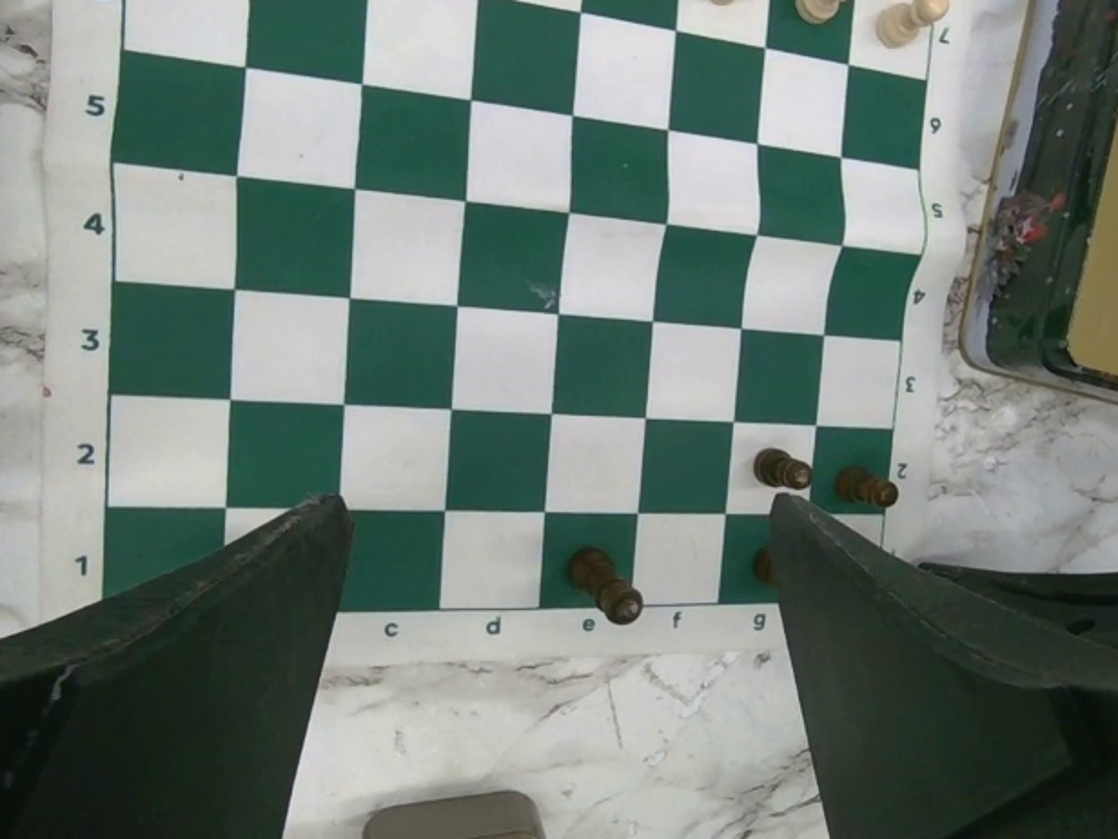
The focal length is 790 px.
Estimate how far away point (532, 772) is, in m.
0.305
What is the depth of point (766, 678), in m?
0.328
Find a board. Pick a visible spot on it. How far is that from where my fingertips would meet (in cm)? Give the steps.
Where the fingertips would meet: at (557, 512), depth ≈ 14.9 cm
Board: at (505, 226), depth ≈ 28.2 cm
Ahead = object depth - fingertip depth = 28.2 - 14.9 = 13.3 cm
Right of the fingertips ≈ -2.5 cm
Down from the fingertips ≈ -8.5 cm
Distance = sqrt(ahead^2 + right^2 + down^2) = sqrt(13.3^2 + (-2.5)^2 + (-8.5)^2) = 16.0 cm
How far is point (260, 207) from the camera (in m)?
0.260
